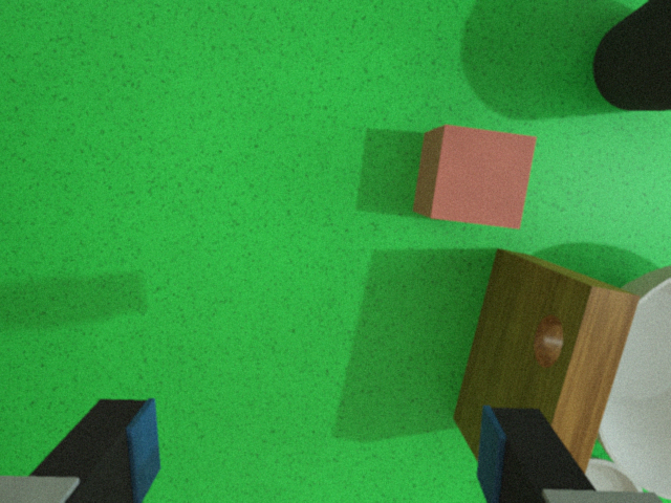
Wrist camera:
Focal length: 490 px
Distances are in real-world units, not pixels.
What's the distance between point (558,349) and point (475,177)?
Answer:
10.9 cm
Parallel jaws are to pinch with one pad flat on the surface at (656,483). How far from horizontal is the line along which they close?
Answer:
8 degrees
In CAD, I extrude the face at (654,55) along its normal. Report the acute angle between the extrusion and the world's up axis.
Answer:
83 degrees
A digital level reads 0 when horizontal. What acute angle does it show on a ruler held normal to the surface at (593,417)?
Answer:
90 degrees
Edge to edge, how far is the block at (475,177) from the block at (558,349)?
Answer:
2.1 cm
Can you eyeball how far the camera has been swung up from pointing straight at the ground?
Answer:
9 degrees
